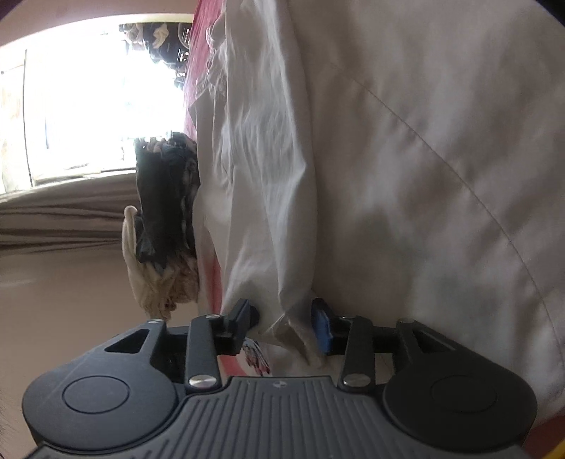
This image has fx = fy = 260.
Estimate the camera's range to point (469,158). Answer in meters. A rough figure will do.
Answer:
0.08
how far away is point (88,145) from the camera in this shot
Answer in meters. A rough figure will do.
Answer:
2.32
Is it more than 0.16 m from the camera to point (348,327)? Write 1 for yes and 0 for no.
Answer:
0
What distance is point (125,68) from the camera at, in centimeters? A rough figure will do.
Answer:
210
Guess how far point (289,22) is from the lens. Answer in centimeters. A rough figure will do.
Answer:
13
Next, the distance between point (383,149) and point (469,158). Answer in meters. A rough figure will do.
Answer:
0.04
